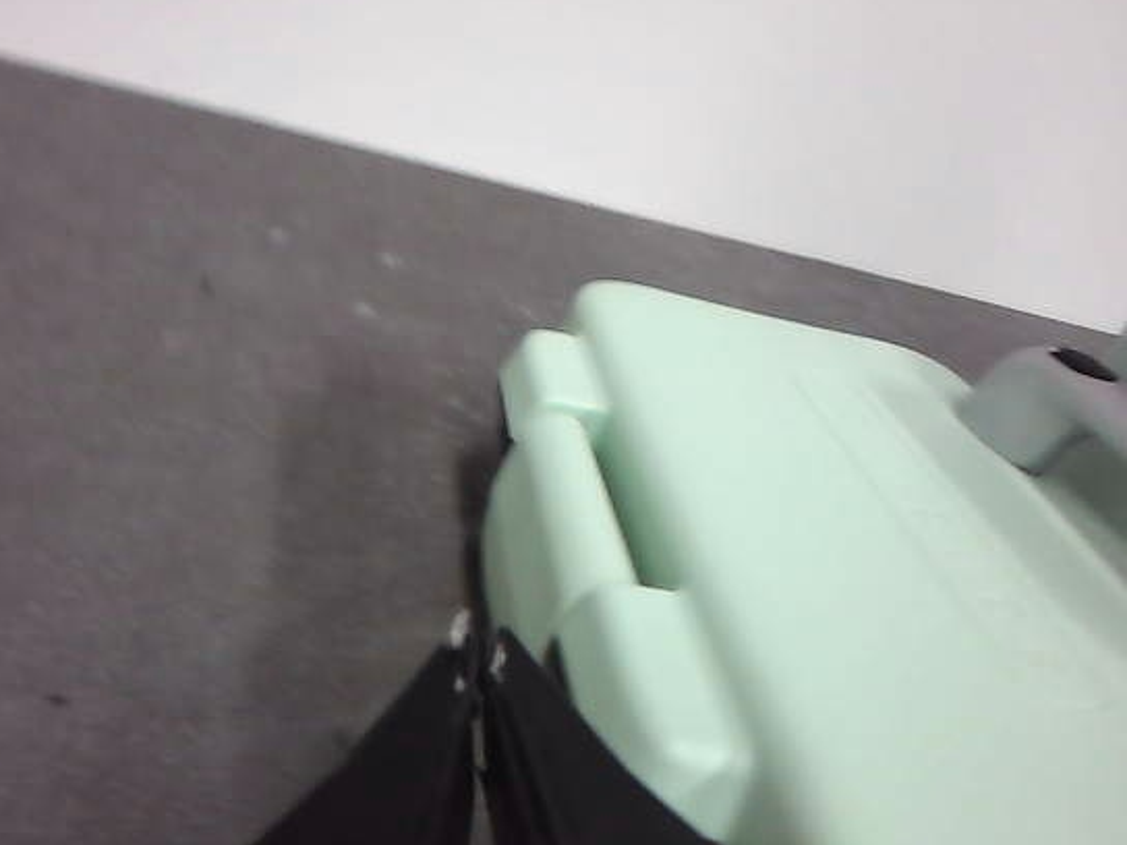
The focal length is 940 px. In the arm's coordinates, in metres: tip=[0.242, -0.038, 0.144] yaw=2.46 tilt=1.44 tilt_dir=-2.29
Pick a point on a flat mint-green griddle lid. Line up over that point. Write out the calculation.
Flat mint-green griddle lid: at (796, 562)
Where the gripper would land: below the image
Gap right in the image: about 0.086 m
Gap up in the image: about 0.092 m
Image right, in the arm's axes = (cos(yaw), sin(yaw)) = (cos(2.46), sin(2.46)) = (-0.777, 0.630)
Image up, in the arm's axes = (-sin(yaw), cos(yaw)) = (-0.630, -0.777)
Move = gap right * image right + gap up * image up = 0.086 * (-0.777, 0.630) + 0.092 * (-0.630, -0.777) = (-0.125, -0.017) m
Target = tip + move = (0.242, -0.038) + (-0.125, -0.017) = (0.117, -0.055) m
Length of the move = sqrt((-0.125)^2 + (-0.017)^2) = 0.126 m
Lined up before moving (within 0.02 m)? 0.126 >= 0.02, so no
